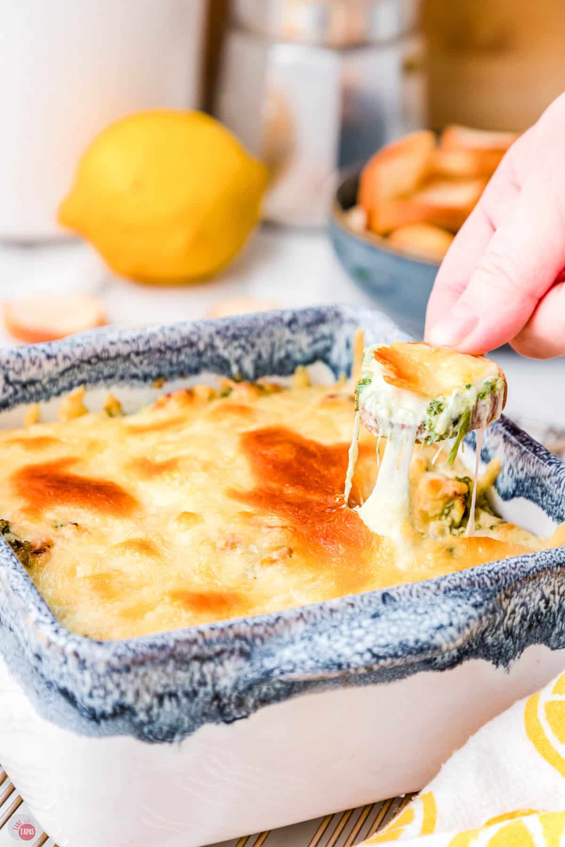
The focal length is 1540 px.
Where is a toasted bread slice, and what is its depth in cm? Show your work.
Location: (428, 390)
Opposite edges: (358, 387), (505, 395)
Span in the image = √((505 - 358)² + (395 - 387)²) = 147 px
Real span ≈ 4.2 cm
Distance = focal length × real span / span in the image = 1540 × 4.2 / 147 = 44.0 cm
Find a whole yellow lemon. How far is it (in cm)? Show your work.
Location: (165, 196)
Opposite edges: (60, 207), (265, 186)
Span in the image = √((265 - 60)² + (207 - 186)²) = 206 px
Real span ≈ 9.3 cm
Distance = focal length × real span / span in the image = 1540 × 9.3 / 206 = 69.5 cm
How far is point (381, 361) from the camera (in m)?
0.44
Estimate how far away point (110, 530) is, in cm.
45.4
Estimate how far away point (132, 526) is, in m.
0.46
